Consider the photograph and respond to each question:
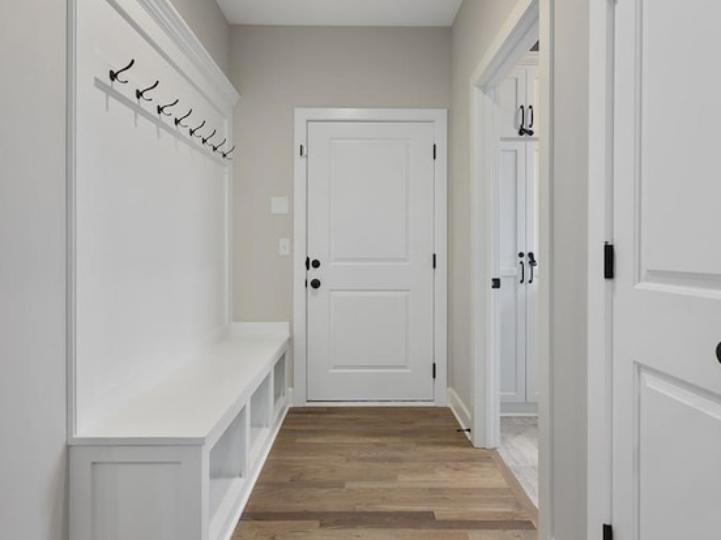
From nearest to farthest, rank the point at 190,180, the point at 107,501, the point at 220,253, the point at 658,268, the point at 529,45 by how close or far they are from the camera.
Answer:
the point at 658,268 → the point at 107,501 → the point at 529,45 → the point at 190,180 → the point at 220,253

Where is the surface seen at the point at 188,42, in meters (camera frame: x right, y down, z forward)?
(-0.82, -1.09, 2.46)

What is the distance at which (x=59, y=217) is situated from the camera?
148 cm

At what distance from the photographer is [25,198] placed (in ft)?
4.32

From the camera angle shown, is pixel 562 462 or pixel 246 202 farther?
pixel 246 202

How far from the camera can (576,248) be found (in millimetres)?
1479

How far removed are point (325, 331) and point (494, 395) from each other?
4.18 ft

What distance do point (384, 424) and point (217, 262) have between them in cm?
145

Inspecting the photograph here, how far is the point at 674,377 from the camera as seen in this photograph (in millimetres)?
1079

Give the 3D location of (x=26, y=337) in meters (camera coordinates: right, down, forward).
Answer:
(-0.86, 0.17, 1.33)

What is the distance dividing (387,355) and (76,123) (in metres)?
2.51

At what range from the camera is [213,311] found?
3.12 m

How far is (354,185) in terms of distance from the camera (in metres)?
3.53

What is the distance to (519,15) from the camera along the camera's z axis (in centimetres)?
199

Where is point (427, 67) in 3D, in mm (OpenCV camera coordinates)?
(464, -1400, 3507)

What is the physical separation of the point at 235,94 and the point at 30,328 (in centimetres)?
244

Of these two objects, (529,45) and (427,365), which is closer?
(529,45)

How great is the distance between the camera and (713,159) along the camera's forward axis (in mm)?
954

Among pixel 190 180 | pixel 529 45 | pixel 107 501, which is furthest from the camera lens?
pixel 190 180

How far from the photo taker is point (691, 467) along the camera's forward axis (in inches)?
40.7

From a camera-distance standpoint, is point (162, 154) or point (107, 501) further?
point (162, 154)

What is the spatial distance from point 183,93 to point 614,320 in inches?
86.9

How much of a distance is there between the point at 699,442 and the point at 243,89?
10.9ft
